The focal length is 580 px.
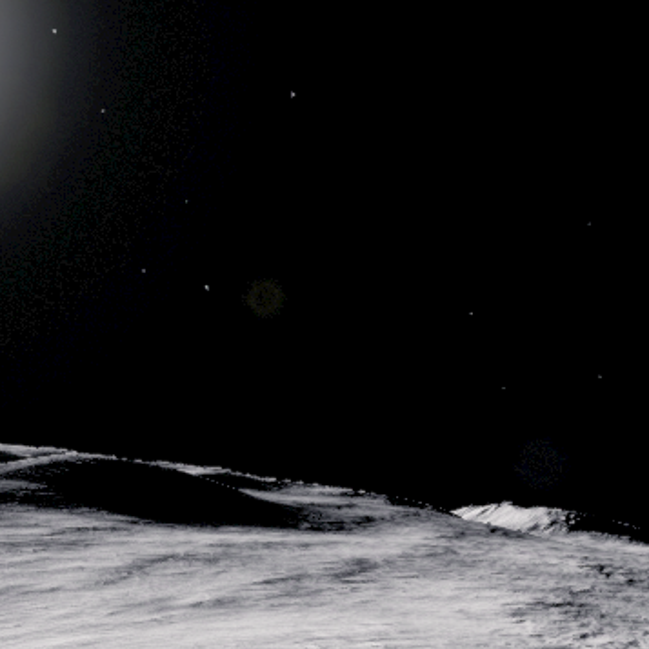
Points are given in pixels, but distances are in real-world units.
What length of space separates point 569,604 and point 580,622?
343 inches

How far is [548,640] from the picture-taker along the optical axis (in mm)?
25148

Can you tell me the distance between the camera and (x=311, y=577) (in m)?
46.8

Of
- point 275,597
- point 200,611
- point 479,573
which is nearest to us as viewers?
point 200,611

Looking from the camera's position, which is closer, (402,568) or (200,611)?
(200,611)

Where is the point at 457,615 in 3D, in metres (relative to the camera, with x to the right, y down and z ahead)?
(8.01, 17.58, 32.51)

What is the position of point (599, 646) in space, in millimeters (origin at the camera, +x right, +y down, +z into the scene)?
(12510, 14790, 24001)

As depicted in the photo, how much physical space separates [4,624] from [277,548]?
36042 millimetres

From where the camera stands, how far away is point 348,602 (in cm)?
3631

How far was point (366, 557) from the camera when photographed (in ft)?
199

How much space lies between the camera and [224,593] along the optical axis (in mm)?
39264

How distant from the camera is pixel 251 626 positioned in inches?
1127

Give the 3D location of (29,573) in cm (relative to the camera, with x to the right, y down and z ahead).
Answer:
(-2282, 2017, 4697)

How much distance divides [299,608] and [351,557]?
27.4 metres

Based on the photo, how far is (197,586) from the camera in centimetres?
4205

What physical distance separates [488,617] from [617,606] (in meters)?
15.5

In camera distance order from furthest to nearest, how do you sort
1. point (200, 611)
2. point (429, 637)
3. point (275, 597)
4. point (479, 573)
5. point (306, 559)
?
point (306, 559) → point (479, 573) → point (275, 597) → point (200, 611) → point (429, 637)

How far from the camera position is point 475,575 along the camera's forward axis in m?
52.2

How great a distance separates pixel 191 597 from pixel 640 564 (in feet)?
207

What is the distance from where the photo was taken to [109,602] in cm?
3666

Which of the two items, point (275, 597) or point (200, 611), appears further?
point (275, 597)

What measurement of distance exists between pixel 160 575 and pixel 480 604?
25.2 metres
